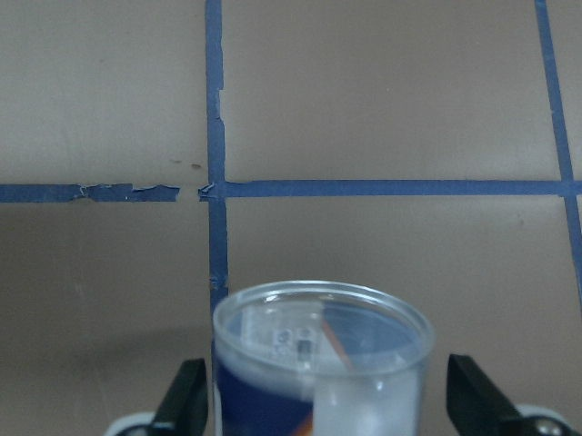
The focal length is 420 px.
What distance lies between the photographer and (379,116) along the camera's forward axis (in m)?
0.27

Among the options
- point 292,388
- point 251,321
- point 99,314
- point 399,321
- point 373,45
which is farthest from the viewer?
point 373,45

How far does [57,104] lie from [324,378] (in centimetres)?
20.6

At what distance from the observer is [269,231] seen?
0.812 feet

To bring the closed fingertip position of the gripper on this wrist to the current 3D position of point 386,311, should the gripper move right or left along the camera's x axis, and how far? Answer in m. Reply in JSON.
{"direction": "right", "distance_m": 0.043}

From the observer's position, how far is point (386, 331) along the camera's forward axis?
0.21 m

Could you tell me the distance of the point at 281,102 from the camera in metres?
0.26

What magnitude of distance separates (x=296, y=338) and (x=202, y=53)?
7.06 inches

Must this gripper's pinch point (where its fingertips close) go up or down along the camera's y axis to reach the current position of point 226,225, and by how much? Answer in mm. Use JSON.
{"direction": "up", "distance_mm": 54}

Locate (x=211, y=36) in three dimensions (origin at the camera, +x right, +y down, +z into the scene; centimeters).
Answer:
(-5.3, -11.1, 26.0)

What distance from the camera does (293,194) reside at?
0.833ft

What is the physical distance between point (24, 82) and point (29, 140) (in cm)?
3.4

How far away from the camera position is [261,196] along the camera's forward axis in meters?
0.25

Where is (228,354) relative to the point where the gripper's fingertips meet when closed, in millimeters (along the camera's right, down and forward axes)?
(-37, -5, 6)

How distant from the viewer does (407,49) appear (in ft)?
0.94

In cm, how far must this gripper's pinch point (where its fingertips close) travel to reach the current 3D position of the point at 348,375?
1.0

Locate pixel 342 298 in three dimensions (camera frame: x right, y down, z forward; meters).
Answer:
(0.027, 0.049, 0.248)

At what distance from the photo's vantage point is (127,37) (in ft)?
0.82

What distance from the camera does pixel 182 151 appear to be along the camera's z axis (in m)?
0.25

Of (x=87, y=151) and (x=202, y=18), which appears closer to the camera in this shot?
(x=87, y=151)

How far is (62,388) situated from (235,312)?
0.10m

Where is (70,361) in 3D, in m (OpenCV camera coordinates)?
(-0.117, 0.076, 0.217)

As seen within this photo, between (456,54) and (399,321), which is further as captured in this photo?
(456,54)

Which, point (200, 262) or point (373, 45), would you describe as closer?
point (200, 262)

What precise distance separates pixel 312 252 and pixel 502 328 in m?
0.13

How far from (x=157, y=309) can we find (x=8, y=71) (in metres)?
0.16

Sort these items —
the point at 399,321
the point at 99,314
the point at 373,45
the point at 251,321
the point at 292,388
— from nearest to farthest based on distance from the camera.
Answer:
the point at 292,388
the point at 251,321
the point at 99,314
the point at 399,321
the point at 373,45
